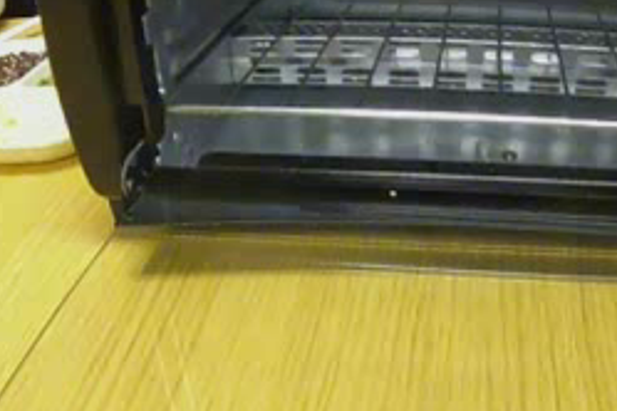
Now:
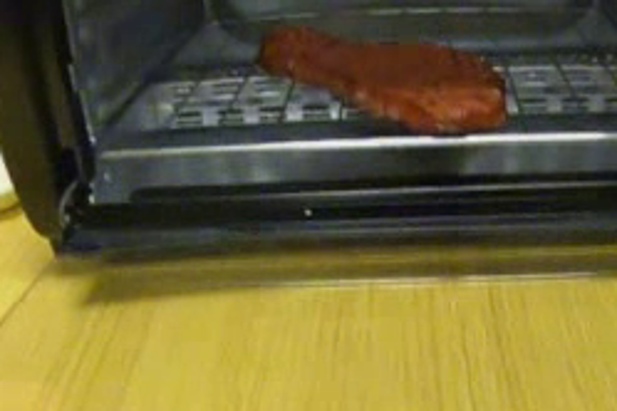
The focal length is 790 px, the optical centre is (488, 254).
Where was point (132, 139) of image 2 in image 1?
[204, 93]
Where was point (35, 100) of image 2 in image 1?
[103, 52]
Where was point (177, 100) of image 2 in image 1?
[255, 54]
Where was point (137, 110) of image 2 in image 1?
[212, 63]
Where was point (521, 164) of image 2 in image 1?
out of view
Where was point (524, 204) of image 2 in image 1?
out of view
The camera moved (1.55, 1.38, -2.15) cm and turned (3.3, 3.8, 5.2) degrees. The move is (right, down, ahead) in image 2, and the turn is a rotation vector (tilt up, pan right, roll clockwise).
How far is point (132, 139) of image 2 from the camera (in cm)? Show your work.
Same point in image 1: (204, 93)
Lens distortion: too large to triangulate
Depth by eye ~ 29.4 cm
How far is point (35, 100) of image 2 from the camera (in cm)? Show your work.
Same point in image 1: (103, 52)
Lens distortion: too large to triangulate
Depth by eye ~ 24.8 cm
